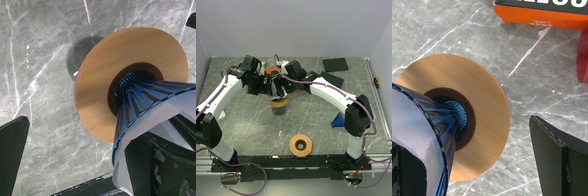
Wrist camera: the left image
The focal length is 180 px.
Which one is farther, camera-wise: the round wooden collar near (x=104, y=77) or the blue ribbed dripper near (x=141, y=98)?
The round wooden collar.
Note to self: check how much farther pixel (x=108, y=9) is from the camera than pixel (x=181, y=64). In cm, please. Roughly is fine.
Approximately 9 cm.
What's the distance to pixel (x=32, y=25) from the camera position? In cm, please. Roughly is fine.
Approximately 25 cm.
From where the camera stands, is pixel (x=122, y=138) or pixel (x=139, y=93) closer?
Pixel (x=122, y=138).
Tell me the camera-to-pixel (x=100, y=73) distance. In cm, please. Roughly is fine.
Approximately 16 cm.
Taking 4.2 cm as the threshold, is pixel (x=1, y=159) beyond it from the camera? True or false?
True.
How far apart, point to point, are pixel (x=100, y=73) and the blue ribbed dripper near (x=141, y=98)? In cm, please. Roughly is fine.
Approximately 4 cm.
